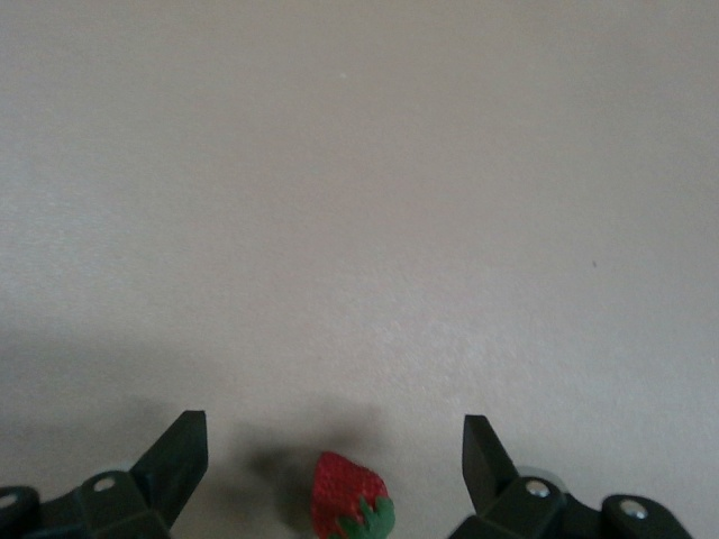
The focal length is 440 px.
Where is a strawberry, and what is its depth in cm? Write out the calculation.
Pixel: (353, 508)
Edge pixels: (312, 495), (387, 495)
Apparent size = 387 − 312 = 75 px
Physical size ≈ 2.7 cm
Depth = focal length × physical size ÷ apparent size = 440 × 2.7 ÷ 75 = 15.8 cm
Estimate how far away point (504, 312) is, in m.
0.208
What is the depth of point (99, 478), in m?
0.104
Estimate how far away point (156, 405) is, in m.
0.166
